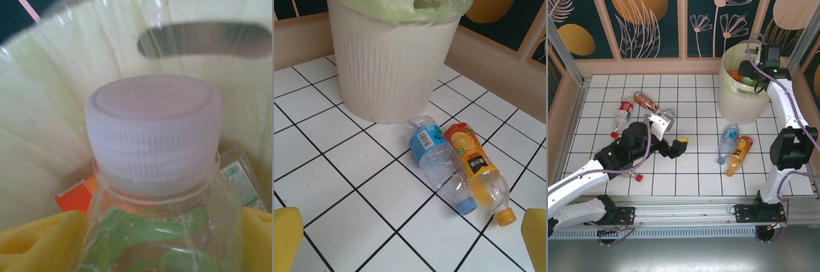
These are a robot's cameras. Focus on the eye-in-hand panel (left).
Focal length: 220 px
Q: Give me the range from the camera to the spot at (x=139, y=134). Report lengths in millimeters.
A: 66
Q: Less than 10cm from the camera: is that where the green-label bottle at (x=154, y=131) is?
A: yes
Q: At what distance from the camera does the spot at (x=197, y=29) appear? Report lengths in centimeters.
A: 14.2
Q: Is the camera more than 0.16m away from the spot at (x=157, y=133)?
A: no
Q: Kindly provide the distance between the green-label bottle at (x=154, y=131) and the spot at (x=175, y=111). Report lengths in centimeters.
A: 1.0
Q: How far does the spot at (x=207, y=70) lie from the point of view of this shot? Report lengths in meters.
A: 0.167
